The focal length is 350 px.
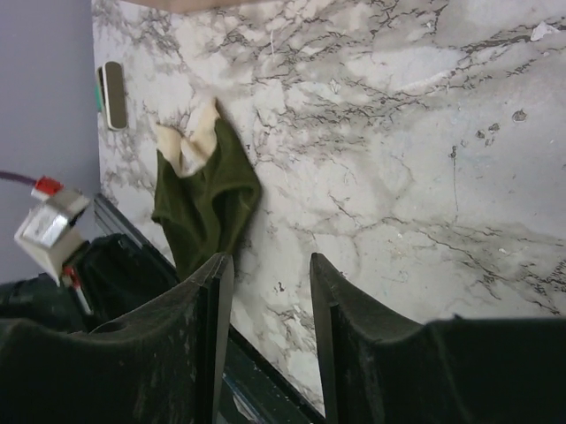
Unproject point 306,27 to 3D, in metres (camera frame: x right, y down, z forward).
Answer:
(0.016, -0.141, 0.260)

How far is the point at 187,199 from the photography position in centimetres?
40.5

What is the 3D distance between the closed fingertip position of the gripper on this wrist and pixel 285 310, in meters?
0.194

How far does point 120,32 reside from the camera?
0.536 m

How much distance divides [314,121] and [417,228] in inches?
4.46

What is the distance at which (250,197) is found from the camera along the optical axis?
1.079 ft

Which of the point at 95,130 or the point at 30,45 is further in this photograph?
the point at 95,130

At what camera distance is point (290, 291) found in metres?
0.319

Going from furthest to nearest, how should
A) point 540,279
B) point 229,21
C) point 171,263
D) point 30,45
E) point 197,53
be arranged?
point 30,45
point 171,263
point 197,53
point 229,21
point 540,279

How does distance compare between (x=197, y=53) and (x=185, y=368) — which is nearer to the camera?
(x=185, y=368)

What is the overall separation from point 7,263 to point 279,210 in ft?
2.359

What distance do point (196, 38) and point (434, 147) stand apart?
0.296 metres

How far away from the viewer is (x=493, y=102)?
17.6 centimetres

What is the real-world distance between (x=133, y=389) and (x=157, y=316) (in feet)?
0.078

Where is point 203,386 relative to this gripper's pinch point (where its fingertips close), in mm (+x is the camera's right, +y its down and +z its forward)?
(-16, 27, -57)

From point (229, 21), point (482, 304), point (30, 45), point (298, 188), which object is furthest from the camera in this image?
point (30, 45)

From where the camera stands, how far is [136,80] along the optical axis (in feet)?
1.697

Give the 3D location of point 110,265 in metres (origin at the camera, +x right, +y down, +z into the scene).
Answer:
(-0.166, 0.048, 0.324)

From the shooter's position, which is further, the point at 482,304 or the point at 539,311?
the point at 482,304

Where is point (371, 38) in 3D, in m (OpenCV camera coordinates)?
(0.055, -0.114, 0.222)

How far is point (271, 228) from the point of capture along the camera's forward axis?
0.327 metres

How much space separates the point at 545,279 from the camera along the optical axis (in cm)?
17.0

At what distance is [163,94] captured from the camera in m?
0.457

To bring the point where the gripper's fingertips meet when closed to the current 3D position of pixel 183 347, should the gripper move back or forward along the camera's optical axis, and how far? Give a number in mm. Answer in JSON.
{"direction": "back", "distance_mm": 74}

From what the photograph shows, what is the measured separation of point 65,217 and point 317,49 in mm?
246

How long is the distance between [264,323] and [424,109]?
255 millimetres

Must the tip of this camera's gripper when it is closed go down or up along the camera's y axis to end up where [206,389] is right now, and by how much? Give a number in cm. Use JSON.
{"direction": "down", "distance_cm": 2.8}
